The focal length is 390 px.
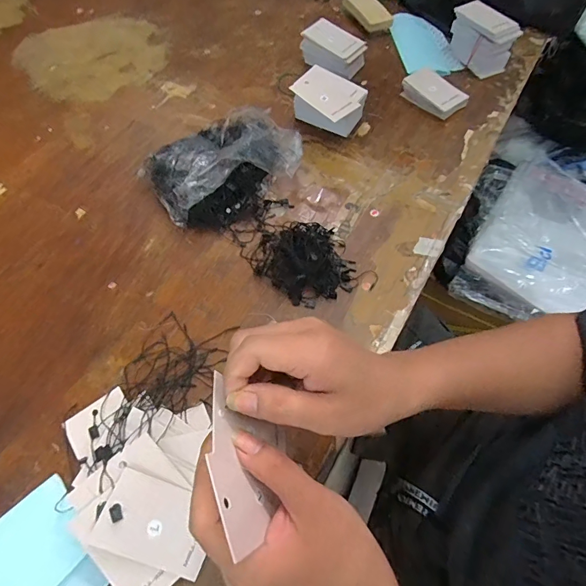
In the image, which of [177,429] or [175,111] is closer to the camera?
[177,429]

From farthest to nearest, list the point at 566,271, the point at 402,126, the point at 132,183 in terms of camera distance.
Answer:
the point at 566,271
the point at 402,126
the point at 132,183

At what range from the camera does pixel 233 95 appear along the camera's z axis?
0.555 m

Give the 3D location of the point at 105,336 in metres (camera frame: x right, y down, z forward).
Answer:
(-0.181, 0.041, 0.389)

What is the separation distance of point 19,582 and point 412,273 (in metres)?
0.408

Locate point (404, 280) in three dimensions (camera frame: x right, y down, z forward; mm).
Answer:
(120, -14, 413)

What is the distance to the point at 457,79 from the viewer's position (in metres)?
0.573

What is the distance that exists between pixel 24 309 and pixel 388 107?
0.513 metres

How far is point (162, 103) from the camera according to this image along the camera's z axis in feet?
1.769

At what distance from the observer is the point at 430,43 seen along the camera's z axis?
24.07 inches

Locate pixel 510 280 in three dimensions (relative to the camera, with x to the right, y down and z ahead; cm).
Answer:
(47.5, -2.9, 83.3)

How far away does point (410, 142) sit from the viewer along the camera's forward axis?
0.503m

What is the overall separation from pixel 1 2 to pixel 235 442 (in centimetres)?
83.0

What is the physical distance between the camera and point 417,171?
48.0cm

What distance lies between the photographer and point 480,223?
0.904 m

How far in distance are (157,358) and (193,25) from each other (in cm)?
58.2

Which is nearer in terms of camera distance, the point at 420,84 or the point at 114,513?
the point at 114,513

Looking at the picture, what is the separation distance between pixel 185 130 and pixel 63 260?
0.735 feet

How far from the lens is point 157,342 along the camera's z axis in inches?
15.02

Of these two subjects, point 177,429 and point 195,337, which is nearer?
point 177,429

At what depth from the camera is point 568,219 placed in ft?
2.919

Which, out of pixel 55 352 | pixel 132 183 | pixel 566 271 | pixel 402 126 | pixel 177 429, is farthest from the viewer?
pixel 566 271

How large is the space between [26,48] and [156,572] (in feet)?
2.337
